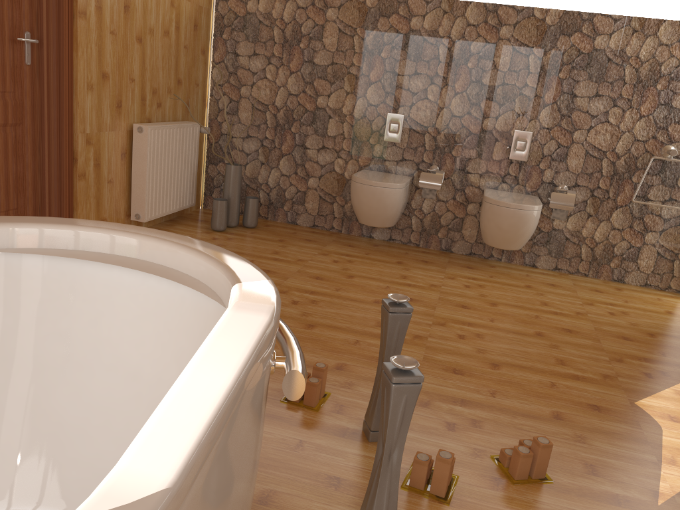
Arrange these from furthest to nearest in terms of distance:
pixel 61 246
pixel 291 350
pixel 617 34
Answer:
pixel 617 34 → pixel 61 246 → pixel 291 350

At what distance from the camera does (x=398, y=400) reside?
1.34 m

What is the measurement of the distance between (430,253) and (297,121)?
4.53 ft

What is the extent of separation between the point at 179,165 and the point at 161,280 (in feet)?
9.42

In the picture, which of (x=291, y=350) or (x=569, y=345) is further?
(x=569, y=345)

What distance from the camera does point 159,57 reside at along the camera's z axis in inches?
148

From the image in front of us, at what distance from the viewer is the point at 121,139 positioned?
3.52 meters

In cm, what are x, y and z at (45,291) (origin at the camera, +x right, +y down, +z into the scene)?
(-66, 8, 133)

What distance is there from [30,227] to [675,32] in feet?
12.7

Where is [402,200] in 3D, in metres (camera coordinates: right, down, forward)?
(0.42, -0.36, 3.94)

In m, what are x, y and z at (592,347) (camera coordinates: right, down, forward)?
(1.23, 0.45, 2.87)

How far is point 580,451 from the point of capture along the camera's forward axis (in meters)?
1.96

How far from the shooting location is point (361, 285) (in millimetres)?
3347

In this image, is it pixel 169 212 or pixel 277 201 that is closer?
pixel 169 212

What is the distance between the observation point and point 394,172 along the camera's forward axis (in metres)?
4.27

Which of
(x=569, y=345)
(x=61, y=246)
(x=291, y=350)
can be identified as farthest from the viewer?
(x=569, y=345)

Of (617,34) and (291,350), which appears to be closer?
(291,350)

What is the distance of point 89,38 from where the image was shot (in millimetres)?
3085

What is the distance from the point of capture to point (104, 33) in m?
3.19

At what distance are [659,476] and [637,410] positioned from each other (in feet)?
1.48

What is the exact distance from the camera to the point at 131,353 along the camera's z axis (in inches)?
52.8

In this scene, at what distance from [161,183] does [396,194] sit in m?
1.53

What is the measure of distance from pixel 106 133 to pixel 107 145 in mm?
69
